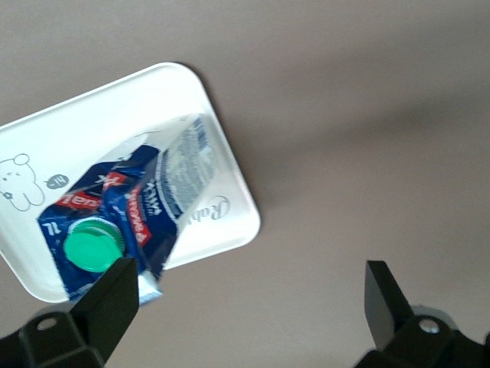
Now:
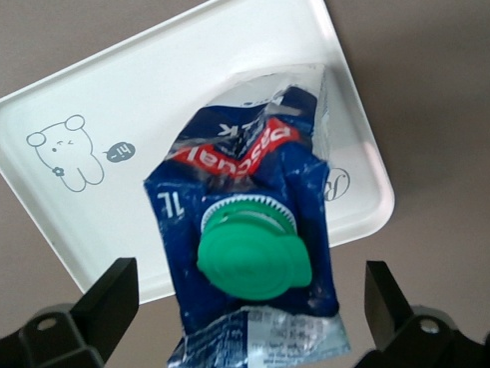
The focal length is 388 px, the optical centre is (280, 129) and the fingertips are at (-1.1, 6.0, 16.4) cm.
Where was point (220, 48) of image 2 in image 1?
[128, 109]
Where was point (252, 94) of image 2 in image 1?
[125, 151]
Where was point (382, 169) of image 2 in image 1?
[248, 194]
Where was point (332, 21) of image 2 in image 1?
[206, 91]
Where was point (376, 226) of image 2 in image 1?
[249, 237]
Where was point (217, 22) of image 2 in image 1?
[126, 92]
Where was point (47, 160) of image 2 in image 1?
out of view
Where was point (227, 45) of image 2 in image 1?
[133, 107]
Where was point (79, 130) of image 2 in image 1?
[24, 165]
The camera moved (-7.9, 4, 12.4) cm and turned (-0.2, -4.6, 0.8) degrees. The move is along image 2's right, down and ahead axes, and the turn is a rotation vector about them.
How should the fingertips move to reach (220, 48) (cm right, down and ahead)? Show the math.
Same point in image 1: (128, 109)
Lens distortion: small
Without the rotation = (128, 109) rotated by (0.2, 4.6, -0.8) degrees = (163, 110)
Parallax in y = 110 - 48 = 62 px
Pixels from centre = 110 - 129 = -19 px
Depth = (focal length * move down - pixels from centre * move ahead) / parallax = (388 * 4 - (-19) * 12.4) / 62 = (1552 - (-235.6)) / 62 = 1787.6 / 62 = 28.8 cm
Right of the camera = (x - centre x) * depth / focal length = (220 - 280) * 28.8 / 388 = -4.5 cm
Down from the camera = (y - centre y) * depth / focal length = (48 - 129) * 28.8 / 388 = -6.0 cm
From the fingertips = (right, down, depth) - fingertips = (-4.5, -6.0, 28.8) - (-1.1, 6.0, 16.4) = (-3.4, -12.0, 12.4) cm
Would closing now pinch that exact spot? no
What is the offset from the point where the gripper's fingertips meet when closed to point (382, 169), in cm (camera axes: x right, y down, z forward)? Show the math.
Same point in image 1: (248, 194)
Lens distortion: small
Without the rotation = (248, 194) rotated by (0.2, 4.6, -0.8) degrees = (280, 193)
Parallax in x = 280 - 382 = -102 px
Pixels from centre = 280 - 280 = 0 px
Depth = (focal length * move right - pixels from centre * move ahead) / parallax = (388 * (-7.9) - 0 * 12.4) / (-102) = (-3065.2 - 0) / (-102) = -3065.2 / (-102) = 30.1 cm
Right of the camera = (x - centre x) * depth / focal length = (382 - 280) * 30.1 / 388 = 7.9 cm
Down from the camera = (y - centre y) * depth / focal length = (169 - 129) * 30.1 / 388 = 3.1 cm
From the fingertips = (right, down, depth) - fingertips = (7.9, 3.1, 30.1) - (-1.1, 6.0, 16.4) = (9.0, -2.9, 13.7) cm
Would closing now pinch that exact spot? no
